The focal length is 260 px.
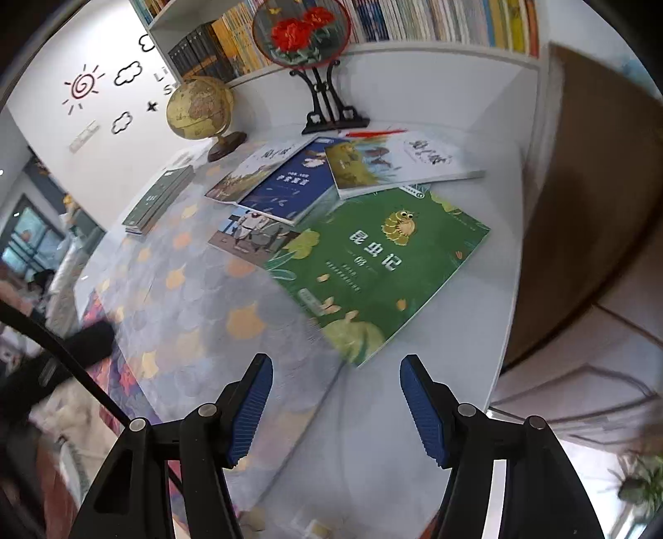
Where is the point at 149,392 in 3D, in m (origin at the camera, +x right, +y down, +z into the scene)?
(-0.254, 0.140, 0.264)

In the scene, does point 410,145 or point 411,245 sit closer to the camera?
point 411,245

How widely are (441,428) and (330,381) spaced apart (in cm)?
16.6

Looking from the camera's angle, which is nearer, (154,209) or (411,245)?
(411,245)

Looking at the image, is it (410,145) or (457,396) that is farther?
(410,145)

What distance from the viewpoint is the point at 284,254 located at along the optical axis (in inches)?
11.63

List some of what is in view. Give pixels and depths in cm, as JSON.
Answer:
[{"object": "green book", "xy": [377, 265], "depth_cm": 26.1}]

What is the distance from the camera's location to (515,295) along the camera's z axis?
8.37 inches

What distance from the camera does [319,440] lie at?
0.196 m

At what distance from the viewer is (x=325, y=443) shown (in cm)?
19.4

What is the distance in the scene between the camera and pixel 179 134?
1.596 feet

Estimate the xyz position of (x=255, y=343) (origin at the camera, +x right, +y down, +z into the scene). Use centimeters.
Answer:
(-8.3, 5.6, 25.8)

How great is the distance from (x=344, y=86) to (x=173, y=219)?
1.537 ft

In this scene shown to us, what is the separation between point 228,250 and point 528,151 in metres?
0.564

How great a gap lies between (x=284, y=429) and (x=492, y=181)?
40.4cm

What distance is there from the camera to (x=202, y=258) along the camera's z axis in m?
0.358

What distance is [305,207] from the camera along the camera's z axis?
0.324 meters

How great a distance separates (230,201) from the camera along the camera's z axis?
39.3cm
